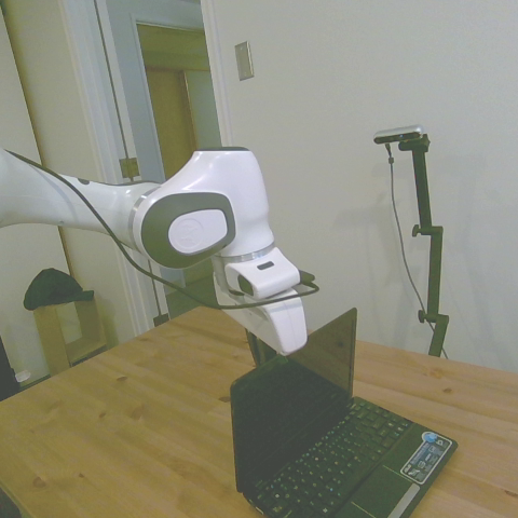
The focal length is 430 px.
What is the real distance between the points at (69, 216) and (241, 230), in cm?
20.6
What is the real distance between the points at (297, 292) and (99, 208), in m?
0.267
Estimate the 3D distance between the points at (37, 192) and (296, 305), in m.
0.322
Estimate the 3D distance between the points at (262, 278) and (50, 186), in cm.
26.7
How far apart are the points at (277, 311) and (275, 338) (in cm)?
4.2
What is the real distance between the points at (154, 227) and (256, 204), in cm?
12.8
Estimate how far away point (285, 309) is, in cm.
50.5
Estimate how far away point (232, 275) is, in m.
0.530
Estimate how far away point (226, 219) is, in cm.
48.5
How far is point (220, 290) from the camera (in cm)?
64.7
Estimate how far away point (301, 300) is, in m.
0.517
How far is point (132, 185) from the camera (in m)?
0.567
